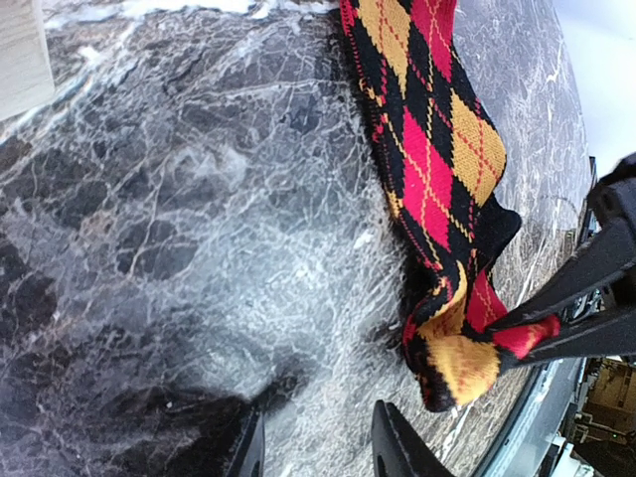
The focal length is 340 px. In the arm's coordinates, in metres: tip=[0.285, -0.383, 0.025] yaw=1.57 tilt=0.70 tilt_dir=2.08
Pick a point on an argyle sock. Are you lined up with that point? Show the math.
Argyle sock: at (438, 146)
Going straight down, the gripper lands at: (292, 401)
Offset right in the picture ≈ 0.069 m
Offset up in the picture ≈ 0.086 m
Picture right, in the arm's axes = (cos(yaw), sin(yaw)) = (cos(1.57), sin(1.57)) = (0.001, 1.000)
Picture up, in the arm's axes = (-sin(yaw), cos(yaw)) = (-1.000, 0.001)
Move = offset right · picture right + offset up · picture up = 0.069 · (0.001, 1.000) + 0.086 · (-1.000, 0.001) = (-0.086, 0.069) m
Goal = tip + move = (0.285, -0.383) + (-0.086, 0.069) = (0.199, -0.314) m
Distance to move = √((-0.086)² + 0.069²) = 0.110 m
Lined up (within 0.02 m)? 0.110 ≥ 0.02, so no
